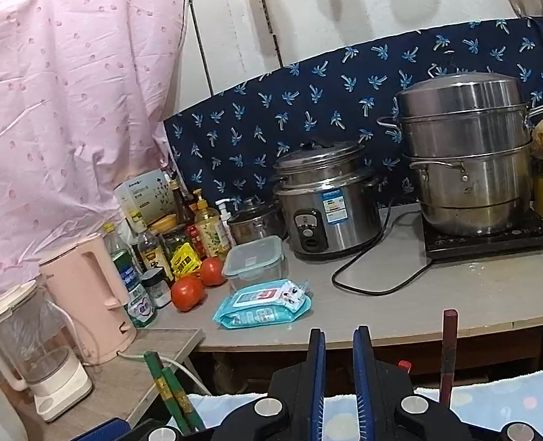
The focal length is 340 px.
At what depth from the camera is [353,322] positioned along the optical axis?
55.4 centimetres

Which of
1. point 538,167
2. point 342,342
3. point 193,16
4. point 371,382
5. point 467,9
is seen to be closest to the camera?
point 371,382

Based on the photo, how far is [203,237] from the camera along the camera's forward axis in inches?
40.96

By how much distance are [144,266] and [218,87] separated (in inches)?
26.69

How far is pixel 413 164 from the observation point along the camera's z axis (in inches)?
26.09

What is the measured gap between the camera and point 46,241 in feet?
2.449

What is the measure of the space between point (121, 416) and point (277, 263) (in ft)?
1.530

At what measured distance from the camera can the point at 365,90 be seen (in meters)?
0.916

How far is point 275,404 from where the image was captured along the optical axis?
0.246 feet

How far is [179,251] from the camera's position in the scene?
0.991 meters

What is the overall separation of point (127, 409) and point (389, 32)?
1174mm

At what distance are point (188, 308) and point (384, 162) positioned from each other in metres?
0.690

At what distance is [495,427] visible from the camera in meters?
0.276

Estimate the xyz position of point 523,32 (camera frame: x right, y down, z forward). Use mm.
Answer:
(671, -572, 674)

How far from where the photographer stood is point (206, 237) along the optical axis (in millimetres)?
1038

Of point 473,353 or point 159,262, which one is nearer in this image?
point 473,353

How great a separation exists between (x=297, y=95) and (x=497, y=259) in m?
0.726

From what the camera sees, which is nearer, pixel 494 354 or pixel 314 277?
pixel 494 354

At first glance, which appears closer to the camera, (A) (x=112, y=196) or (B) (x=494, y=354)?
(B) (x=494, y=354)

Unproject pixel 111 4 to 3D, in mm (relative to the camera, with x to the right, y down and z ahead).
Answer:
(-558, -707, 875)

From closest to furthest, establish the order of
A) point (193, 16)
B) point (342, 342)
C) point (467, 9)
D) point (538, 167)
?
point (342, 342)
point (538, 167)
point (467, 9)
point (193, 16)

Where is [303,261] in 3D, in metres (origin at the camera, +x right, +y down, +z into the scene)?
(0.081, 0.103, 0.869)

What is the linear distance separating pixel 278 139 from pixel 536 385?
37.63 inches
